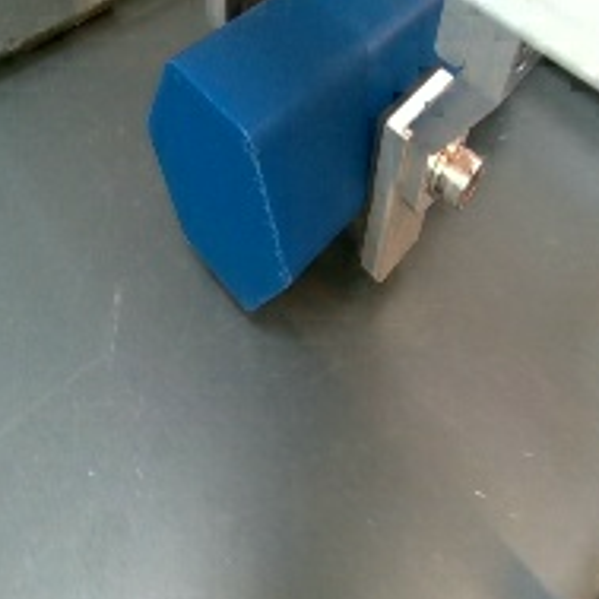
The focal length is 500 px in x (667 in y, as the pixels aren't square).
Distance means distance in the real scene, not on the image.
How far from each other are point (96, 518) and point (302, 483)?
47 mm

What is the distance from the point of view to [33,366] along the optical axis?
0.407ft

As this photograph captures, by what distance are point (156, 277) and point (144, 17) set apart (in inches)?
3.92

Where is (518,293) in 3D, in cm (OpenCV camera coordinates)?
(6.4, -0.1, 14.8)

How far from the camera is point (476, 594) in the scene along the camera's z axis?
111 millimetres

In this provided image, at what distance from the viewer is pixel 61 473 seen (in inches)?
4.46

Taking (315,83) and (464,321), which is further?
(464,321)

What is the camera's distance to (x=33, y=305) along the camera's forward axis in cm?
13.2

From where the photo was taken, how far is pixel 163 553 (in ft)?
0.355

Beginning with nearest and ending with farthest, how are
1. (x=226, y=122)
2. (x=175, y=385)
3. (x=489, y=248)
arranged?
1. (x=226, y=122)
2. (x=175, y=385)
3. (x=489, y=248)

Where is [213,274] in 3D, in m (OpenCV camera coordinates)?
(-0.025, -0.006, 0.142)

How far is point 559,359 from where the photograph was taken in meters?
0.140

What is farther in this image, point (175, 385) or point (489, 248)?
point (489, 248)

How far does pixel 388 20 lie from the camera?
0.128 m

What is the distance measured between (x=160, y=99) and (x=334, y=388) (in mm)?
71

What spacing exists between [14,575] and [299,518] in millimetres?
61

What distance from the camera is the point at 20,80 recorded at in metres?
0.171

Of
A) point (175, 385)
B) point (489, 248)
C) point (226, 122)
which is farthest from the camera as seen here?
point (489, 248)

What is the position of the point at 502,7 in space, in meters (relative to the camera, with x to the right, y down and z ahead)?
(0.029, -0.031, 0.070)

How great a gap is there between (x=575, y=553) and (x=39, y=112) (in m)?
0.184

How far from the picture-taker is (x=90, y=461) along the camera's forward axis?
11.5 centimetres

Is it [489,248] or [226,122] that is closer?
[226,122]
